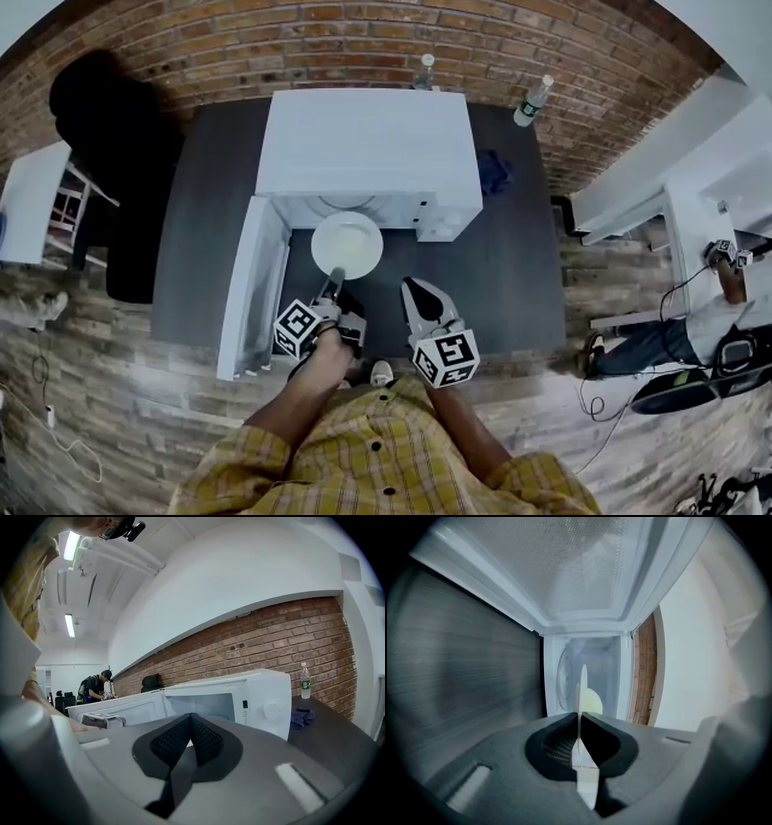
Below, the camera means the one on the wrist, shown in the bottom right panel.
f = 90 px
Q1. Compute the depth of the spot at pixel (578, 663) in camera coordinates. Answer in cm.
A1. I'd estimate 50.1 cm.

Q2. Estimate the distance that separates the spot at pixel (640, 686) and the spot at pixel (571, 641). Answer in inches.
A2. Straight line: 26.4 in.

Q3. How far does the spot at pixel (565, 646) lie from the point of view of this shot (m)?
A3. It's roughly 0.329 m from the lens.

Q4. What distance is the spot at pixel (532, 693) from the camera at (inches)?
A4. 8.8 in, roughly.

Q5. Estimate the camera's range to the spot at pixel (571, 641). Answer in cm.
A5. It's roughly 39.1 cm from the lens.

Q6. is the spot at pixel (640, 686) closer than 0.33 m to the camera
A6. No.

